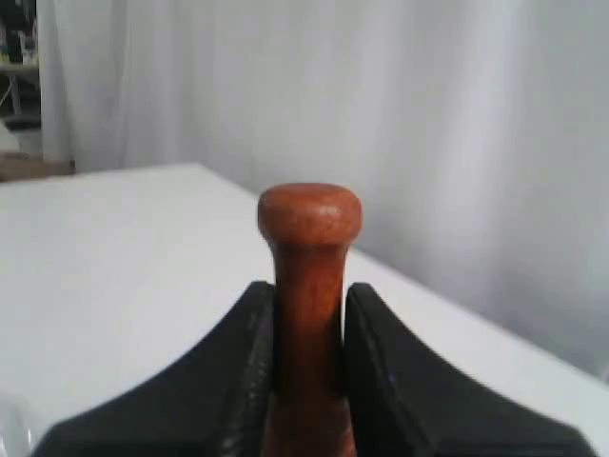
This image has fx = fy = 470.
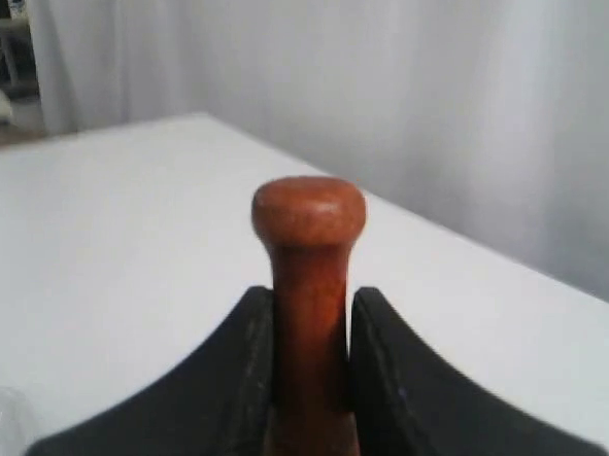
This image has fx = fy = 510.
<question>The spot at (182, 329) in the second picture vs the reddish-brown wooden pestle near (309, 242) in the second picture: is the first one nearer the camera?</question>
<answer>no</answer>
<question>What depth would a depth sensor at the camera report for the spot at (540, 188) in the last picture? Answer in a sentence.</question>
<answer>From the lens, the spot at (540, 188) in the last picture is about 21.4 inches away.</answer>
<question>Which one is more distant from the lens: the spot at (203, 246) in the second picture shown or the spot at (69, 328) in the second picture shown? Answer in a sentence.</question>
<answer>In terms of distance to the camera, between the spot at (203, 246) in the second picture shown and the spot at (69, 328) in the second picture shown the larger belongs to the spot at (203, 246) in the second picture shown.</answer>
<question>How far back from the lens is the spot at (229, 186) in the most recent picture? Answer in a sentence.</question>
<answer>The spot at (229, 186) in the most recent picture has a depth from the camera of 26.2 inches.</answer>
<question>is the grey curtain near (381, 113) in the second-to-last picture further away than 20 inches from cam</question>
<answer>yes</answer>
